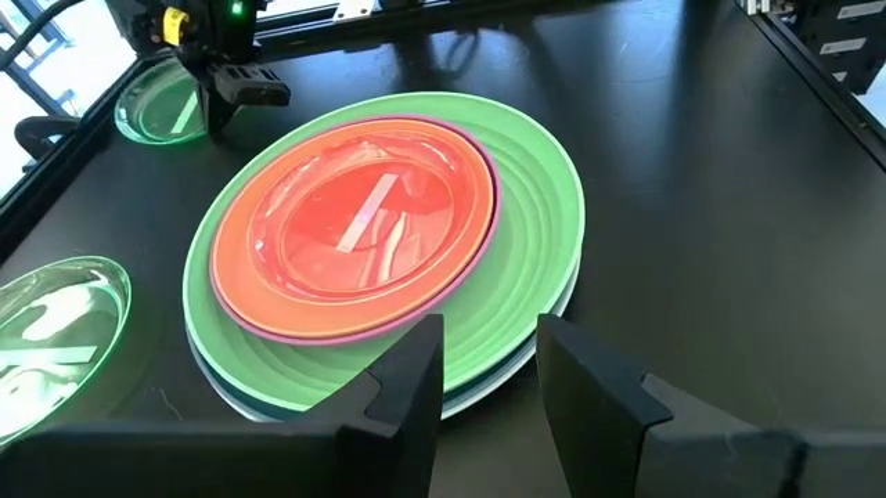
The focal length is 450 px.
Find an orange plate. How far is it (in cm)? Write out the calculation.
Pixel: (355, 226)
Endpoints: (220, 295), (485, 163)
Size in pixels = √((485 − 220)² + (295 − 163)²) = 296 px
True size ≈ 18.3 cm
Distance from the camera = focal length × true size ÷ size in pixels = 450 × 18.3 ÷ 296 = 27.8 cm
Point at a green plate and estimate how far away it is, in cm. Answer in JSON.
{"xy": [287, 374], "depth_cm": 24.2}
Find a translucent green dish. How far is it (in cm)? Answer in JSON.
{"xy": [65, 302], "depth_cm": 34.9}
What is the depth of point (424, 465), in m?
0.07
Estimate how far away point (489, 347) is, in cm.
22.0
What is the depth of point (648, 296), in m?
0.26
